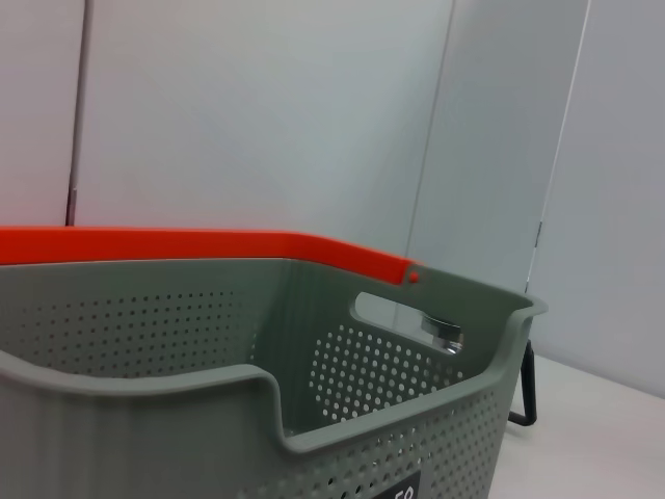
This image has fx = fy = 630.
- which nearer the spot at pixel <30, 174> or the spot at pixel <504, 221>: the spot at pixel <30, 174>
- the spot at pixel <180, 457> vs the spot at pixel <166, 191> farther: the spot at pixel <166, 191>
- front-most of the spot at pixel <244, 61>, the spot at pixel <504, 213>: the spot at pixel <244, 61>
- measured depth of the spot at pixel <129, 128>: 0.47 m
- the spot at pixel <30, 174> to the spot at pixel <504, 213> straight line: 0.67 m
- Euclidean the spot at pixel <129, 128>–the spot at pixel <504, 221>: 0.61 m
